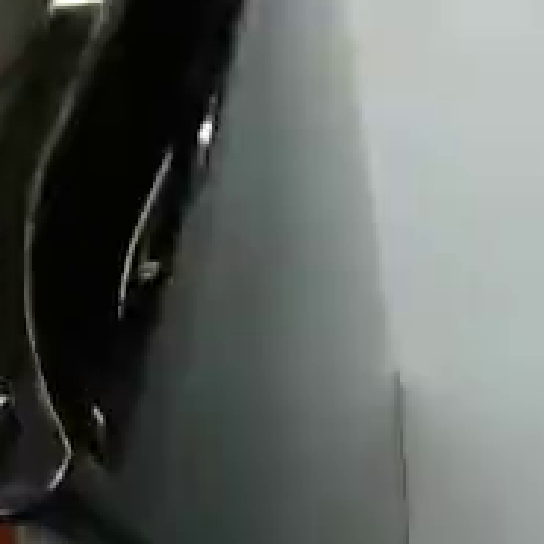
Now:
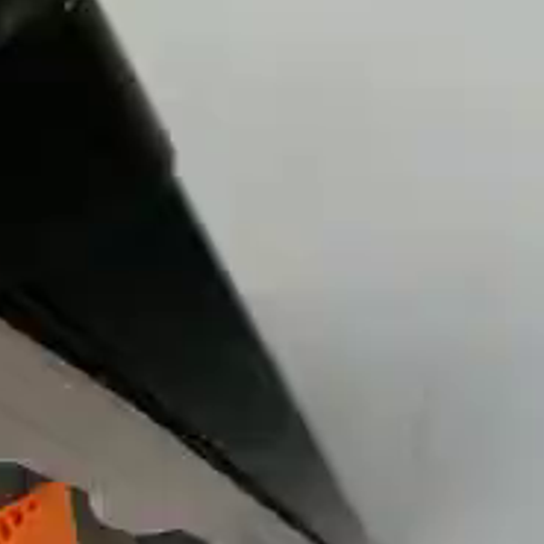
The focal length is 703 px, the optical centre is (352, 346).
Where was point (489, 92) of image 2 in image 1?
out of view
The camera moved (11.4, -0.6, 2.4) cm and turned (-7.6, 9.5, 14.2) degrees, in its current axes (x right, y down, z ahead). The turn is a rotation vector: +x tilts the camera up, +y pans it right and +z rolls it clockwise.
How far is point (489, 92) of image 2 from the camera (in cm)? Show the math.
Same point in image 1: out of view, so can't triangulate
Depth: about 106.2 cm
